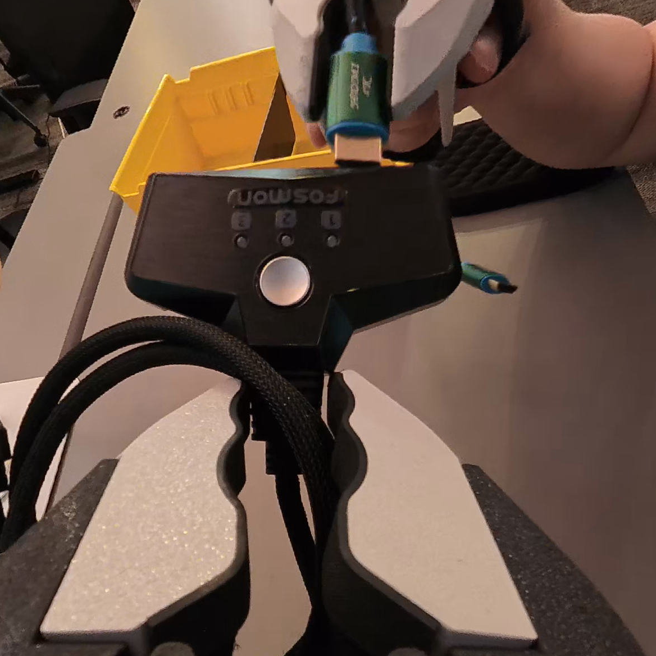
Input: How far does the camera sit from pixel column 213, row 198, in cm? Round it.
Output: Its depth is about 14 cm.
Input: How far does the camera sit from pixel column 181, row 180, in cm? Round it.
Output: Its depth is about 14 cm.
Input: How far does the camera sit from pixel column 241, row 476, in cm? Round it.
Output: Its depth is about 10 cm.
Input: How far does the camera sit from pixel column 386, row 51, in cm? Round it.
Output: Its depth is about 22 cm.
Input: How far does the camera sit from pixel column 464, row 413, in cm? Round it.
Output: Its depth is about 36 cm.
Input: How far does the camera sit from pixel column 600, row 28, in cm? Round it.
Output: Its depth is about 37 cm.
